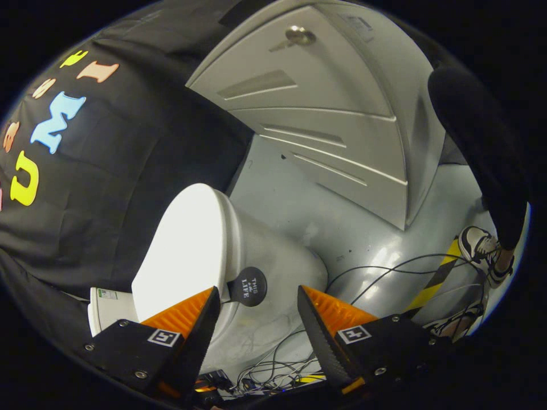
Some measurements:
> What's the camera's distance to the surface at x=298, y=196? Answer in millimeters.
Approximately 696 millimeters.
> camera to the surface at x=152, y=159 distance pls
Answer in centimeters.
Maybe 78.7 centimeters.
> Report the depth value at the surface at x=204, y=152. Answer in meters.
0.988 meters or so.
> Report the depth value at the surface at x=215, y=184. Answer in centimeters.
109.8 centimeters from the camera.
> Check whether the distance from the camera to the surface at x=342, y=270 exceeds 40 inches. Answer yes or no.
no
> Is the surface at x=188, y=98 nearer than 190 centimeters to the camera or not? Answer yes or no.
yes
